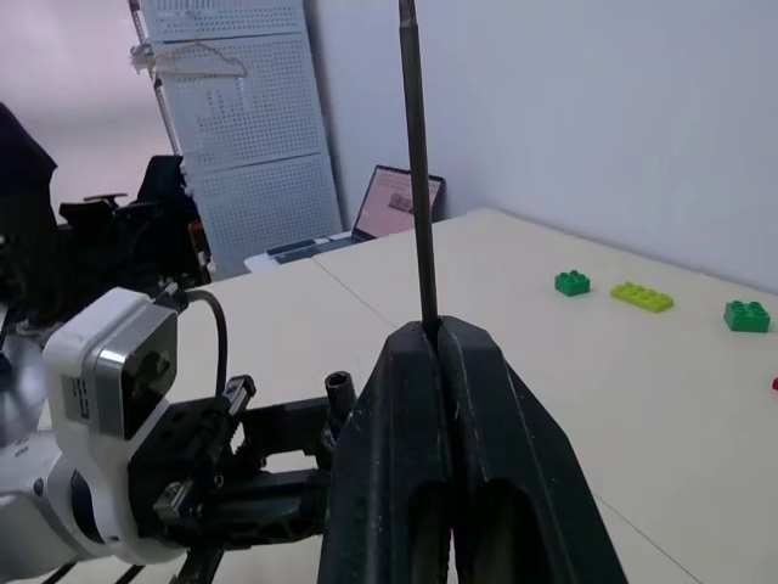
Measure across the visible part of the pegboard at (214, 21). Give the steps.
Physical size ≈ 44.2 cm
Endpoints: (145, 21), (304, 21)
Size in the image = 304 − 145 = 159 px
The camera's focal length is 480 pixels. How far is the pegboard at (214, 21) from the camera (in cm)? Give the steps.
Depth = focal length × physical size / size in the image = 480 × 44.2 / 159 = 133.4 cm
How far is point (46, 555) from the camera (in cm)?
20.5
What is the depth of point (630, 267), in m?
0.664
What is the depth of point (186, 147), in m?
1.428
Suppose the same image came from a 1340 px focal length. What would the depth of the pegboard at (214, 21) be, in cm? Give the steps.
Depth = focal length × physical size / size in the image = 1340 × 44.2 / 159 = 372.5 cm
